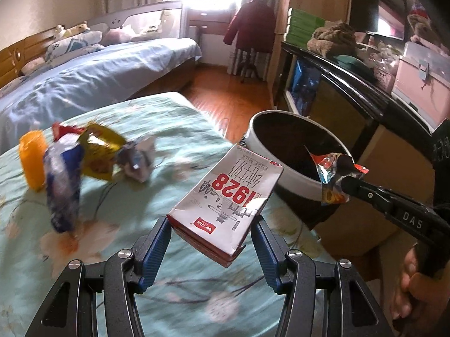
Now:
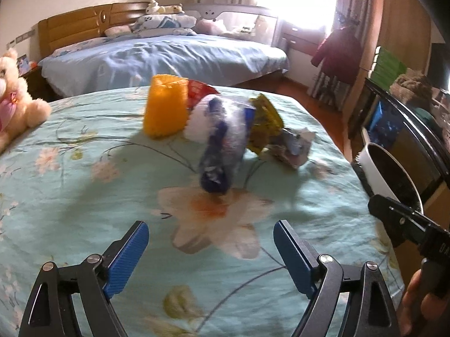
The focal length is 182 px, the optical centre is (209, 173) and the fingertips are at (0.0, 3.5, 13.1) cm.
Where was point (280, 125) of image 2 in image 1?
[120, 143]
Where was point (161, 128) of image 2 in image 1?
[36, 182]
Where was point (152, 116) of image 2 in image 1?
[28, 174]
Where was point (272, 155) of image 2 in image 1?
[123, 174]
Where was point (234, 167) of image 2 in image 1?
[68, 208]
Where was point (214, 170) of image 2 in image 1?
[55, 216]
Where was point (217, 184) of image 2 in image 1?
[58, 227]
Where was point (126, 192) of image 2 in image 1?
[25, 244]
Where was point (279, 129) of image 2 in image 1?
[118, 148]
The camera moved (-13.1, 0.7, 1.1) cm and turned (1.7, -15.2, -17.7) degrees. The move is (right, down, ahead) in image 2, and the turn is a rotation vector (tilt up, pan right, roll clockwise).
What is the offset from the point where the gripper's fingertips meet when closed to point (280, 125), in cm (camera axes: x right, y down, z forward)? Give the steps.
Match in image 1: (120, 143)
Lens distortion: too large to triangulate
Depth ≈ 21.9 cm
Right of the camera ≈ 9.3 cm
Down from the camera ≈ -6.4 cm
Offset = (right, down, depth) - fingertips = (9.3, -6.4, 21.9) - (0.0, 3.5, 13.1) = (9.3, -9.9, 8.8) cm
Between the fingers? no
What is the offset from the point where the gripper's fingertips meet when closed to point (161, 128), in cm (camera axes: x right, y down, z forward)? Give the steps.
Match in image 1: (36, 182)
Lens distortion: too large to triangulate
Depth ≈ 22.6 cm
Right of the camera ≈ -6.3 cm
Down from the camera ≈ -6.0 cm
Offset = (right, down, depth) - fingertips = (-6.3, -6.0, 22.6) - (0.0, 3.5, 13.1) = (-6.3, -9.5, 9.5) cm
Between the fingers? no
